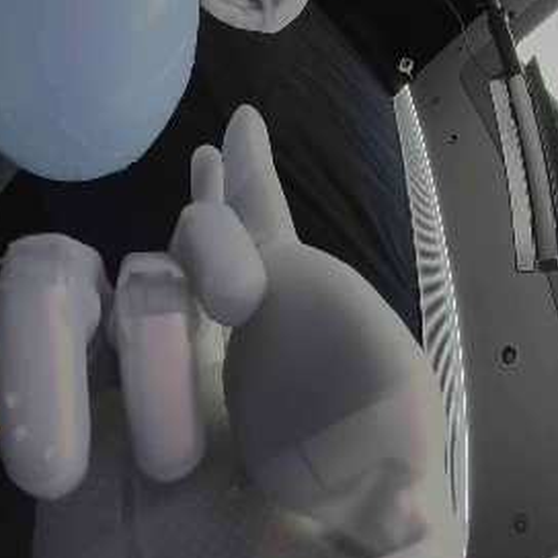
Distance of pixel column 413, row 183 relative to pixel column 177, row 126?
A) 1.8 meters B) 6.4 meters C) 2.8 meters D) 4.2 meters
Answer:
A
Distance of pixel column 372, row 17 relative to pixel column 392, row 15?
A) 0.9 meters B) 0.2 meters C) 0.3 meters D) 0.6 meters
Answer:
B
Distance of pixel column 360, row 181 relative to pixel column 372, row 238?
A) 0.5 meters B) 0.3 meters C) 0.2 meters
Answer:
B
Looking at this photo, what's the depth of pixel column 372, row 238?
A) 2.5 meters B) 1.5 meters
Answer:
B
